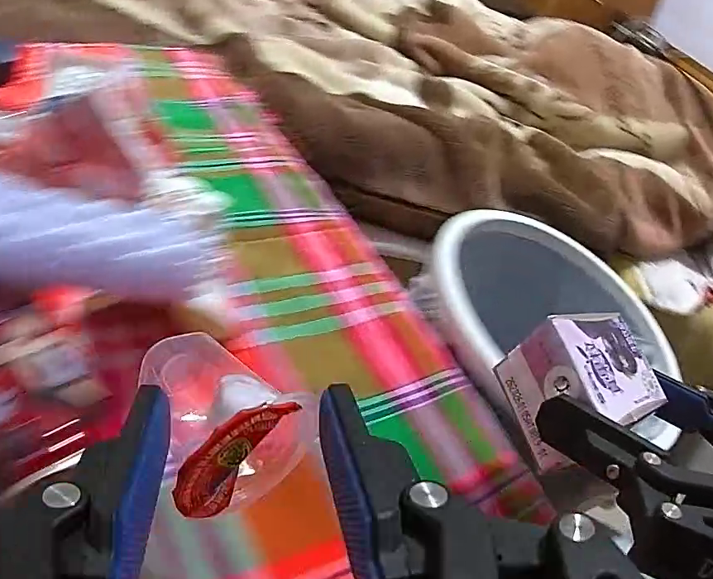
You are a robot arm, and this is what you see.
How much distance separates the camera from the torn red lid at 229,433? approximately 11.3 cm
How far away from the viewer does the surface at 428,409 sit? approximately 25.0 cm
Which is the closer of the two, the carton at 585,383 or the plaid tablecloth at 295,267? the carton
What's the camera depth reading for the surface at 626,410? approximately 16.9 cm
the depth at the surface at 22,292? approximately 15.0 cm
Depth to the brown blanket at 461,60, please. approximately 98.6 cm
